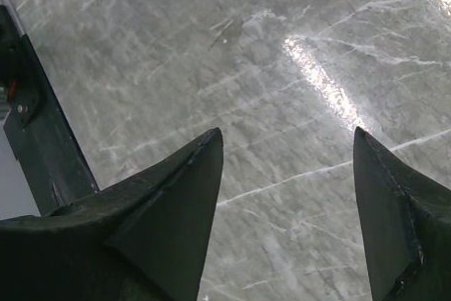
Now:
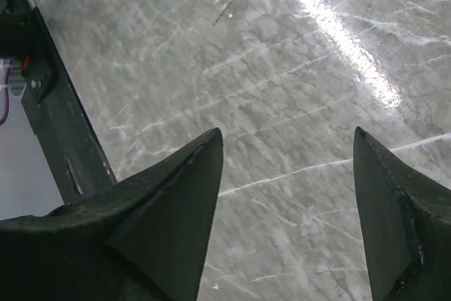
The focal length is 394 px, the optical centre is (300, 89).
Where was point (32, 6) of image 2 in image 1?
[21, 33]
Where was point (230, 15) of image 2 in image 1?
[225, 41]
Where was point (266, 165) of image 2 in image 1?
[258, 176]
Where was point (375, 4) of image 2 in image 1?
[355, 30]
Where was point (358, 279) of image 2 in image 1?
[344, 276]
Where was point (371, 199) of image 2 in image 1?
on the gripper
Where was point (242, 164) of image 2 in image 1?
[235, 176]
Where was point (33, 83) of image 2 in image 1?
[20, 108]
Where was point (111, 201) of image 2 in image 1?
on the gripper
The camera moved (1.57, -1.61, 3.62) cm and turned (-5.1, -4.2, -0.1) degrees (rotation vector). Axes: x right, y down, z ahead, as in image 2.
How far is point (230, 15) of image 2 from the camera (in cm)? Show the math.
In image 1: (225, 41)
Lens distortion: small
With the camera's turn undone = (225, 41) rotated by (5.1, 4.2, 0.1) degrees = (254, 6)
Shift in x = 254 - 230 = 24 px
Pixels from centre = 254 - 300 = -46 px
Depth = (focal length * move right - pixels from centre * move ahead) / shift = (394 * 1.57 - (-46) * 3.62) / 24 = (618.58 - (-166.52)) / 24 = 785.1 / 24 = 32.7 cm
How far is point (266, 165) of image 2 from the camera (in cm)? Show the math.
In image 1: (258, 176)
Lens distortion: small
With the camera's turn undone = (258, 176) rotated by (5.1, 4.2, 0.1) degrees = (287, 139)
Shift in y = 139 - 165 = -26 px
Pixels from centre = 139 - 89 = 50 px
Depth = (focal length * move down - pixels from centre * move ahead) / shift = (394 * (-1.61) - 50 * 3.62) / (-26) = (-634.34 - 181) / (-26) = -815.34 / (-26) = 31.4 cm
